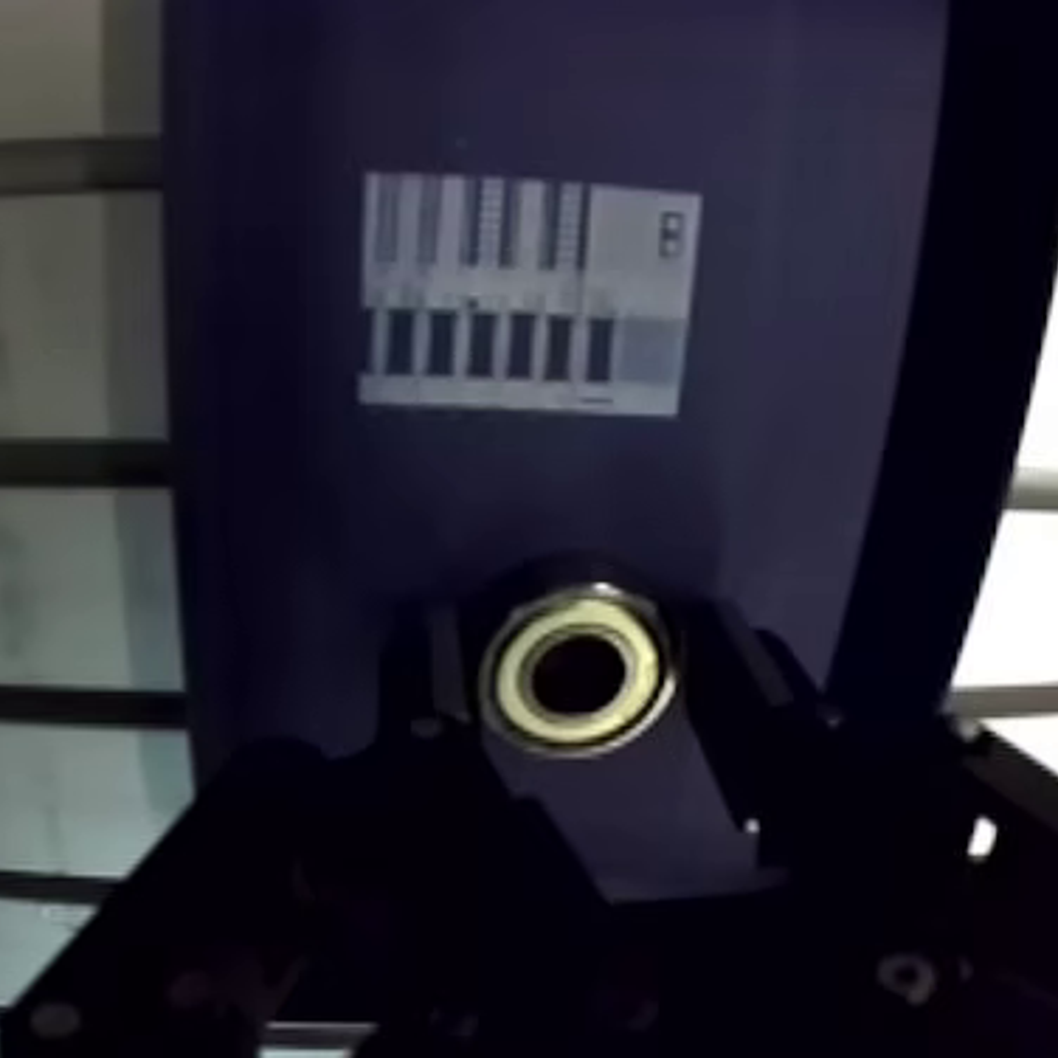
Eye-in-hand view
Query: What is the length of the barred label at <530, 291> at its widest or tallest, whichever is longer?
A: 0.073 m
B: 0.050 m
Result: B
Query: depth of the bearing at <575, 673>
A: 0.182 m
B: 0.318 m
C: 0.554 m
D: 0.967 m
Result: A
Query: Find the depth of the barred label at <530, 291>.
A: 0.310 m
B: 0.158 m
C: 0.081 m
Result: B
